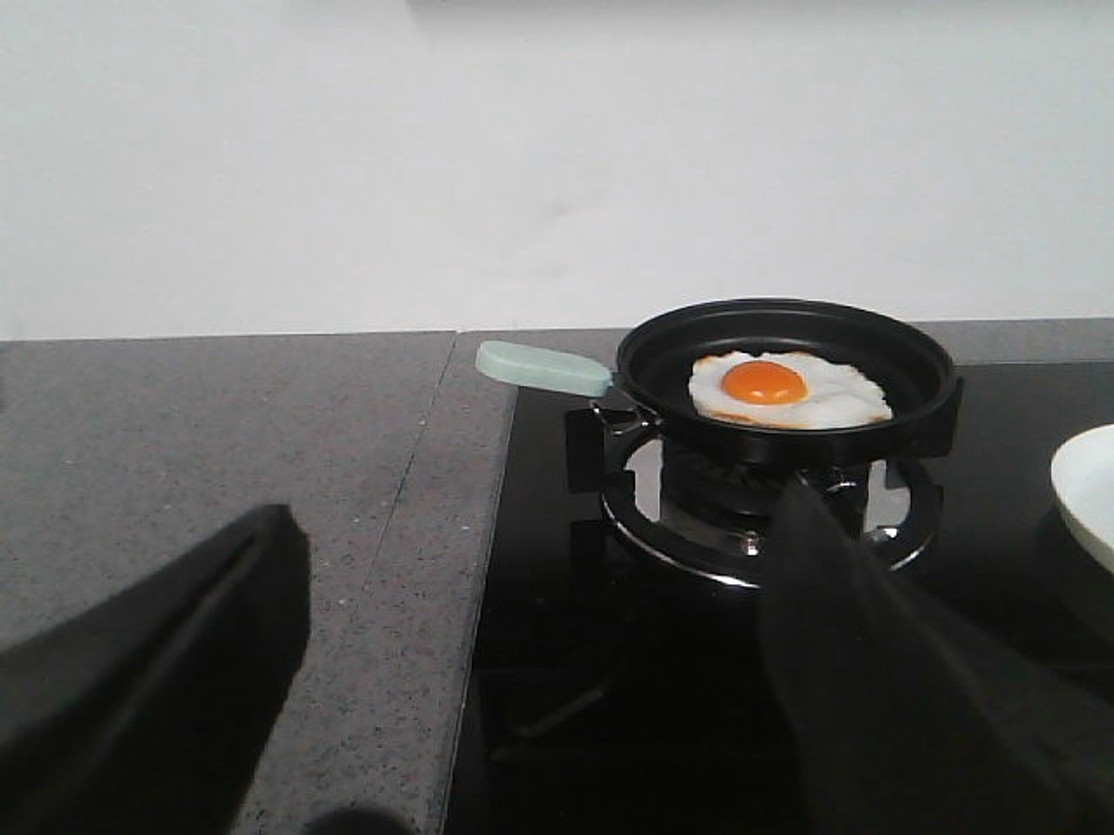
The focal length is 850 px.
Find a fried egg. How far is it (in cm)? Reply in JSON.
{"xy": [798, 390], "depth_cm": 43.4}
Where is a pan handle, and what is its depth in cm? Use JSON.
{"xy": [512, 364], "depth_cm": 37.1}
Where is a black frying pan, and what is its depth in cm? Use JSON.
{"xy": [888, 348], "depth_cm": 47.7}
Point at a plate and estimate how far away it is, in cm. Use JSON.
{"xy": [1085, 460], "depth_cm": 46.8}
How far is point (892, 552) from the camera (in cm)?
41.8
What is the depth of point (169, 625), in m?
0.083
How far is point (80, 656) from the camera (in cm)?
7.5
